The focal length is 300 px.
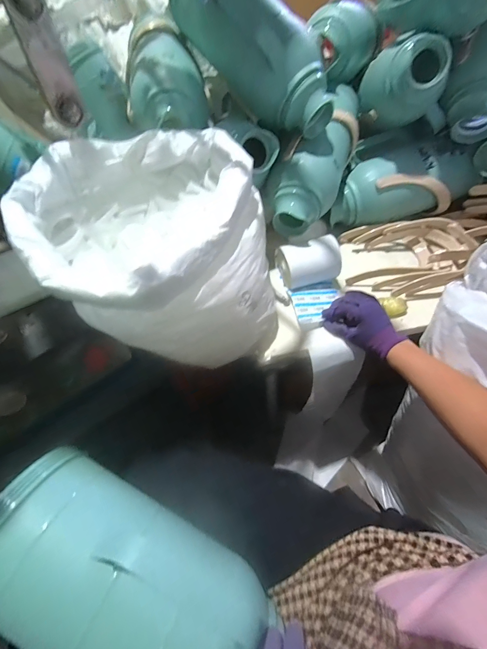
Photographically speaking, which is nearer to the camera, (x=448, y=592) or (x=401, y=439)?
(x=448, y=592)

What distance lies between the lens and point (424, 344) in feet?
1.745

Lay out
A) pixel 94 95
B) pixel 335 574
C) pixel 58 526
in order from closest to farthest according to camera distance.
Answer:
1. pixel 58 526
2. pixel 335 574
3. pixel 94 95

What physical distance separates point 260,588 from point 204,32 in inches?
33.47

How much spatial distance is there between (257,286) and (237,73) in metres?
0.401

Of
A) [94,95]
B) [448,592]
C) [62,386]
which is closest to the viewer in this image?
[448,592]

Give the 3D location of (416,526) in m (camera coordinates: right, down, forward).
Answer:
(0.278, 0.324, 0.480)

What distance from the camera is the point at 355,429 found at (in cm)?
90.9

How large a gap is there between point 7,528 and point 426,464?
0.682 meters

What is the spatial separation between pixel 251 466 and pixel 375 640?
11.66 inches

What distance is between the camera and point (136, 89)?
1.780ft

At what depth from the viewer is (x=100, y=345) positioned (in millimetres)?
546

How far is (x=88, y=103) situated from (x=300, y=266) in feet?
1.755

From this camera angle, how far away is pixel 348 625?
0.241 metres

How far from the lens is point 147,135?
53.1 centimetres

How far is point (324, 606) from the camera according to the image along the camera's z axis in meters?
0.335

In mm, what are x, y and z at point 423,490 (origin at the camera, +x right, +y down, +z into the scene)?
(379, 349, 631)

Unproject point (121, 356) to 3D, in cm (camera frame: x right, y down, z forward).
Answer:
(-23.4, 6.2, 57.1)

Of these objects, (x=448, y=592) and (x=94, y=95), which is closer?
(x=448, y=592)

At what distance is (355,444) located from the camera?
0.903 m

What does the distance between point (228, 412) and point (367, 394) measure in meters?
0.455

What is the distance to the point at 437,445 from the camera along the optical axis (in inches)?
22.46
